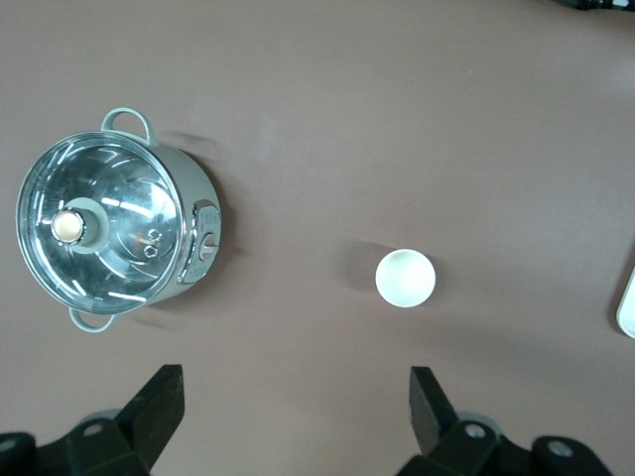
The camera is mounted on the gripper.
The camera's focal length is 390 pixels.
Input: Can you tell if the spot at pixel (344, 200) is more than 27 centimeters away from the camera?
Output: yes
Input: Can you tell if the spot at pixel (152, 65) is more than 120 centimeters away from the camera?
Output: no
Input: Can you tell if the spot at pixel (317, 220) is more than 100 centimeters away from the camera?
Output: no
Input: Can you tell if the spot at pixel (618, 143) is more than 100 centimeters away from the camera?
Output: no
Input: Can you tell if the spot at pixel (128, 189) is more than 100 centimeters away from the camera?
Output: no
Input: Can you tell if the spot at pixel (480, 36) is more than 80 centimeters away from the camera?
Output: no
